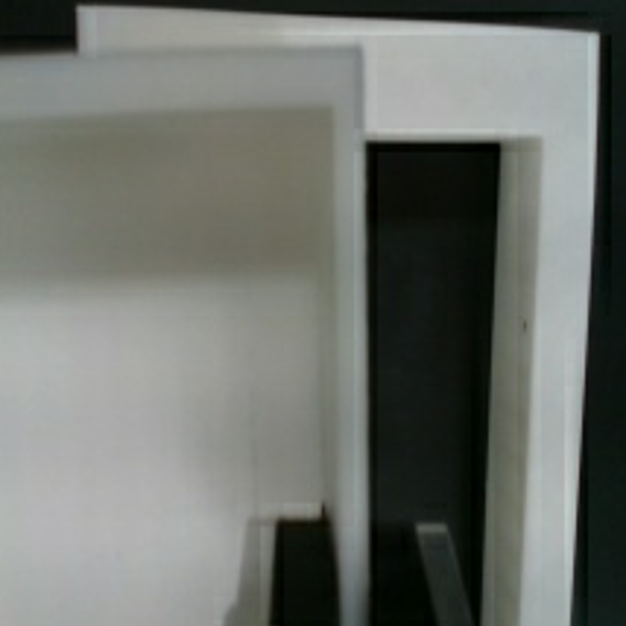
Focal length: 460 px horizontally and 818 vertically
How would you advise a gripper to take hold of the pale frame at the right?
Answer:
Grip its rim gently, through the opening.
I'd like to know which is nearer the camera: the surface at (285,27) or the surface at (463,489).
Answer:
the surface at (285,27)
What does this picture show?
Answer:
A blurry close-up of pale, box-like frames with raised edges, one overlapping another, against a dark background.
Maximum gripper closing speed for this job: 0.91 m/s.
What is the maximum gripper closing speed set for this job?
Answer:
The maximum gripper closing speed is 0.91 m/s.
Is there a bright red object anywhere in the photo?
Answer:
No, nothing bright red.
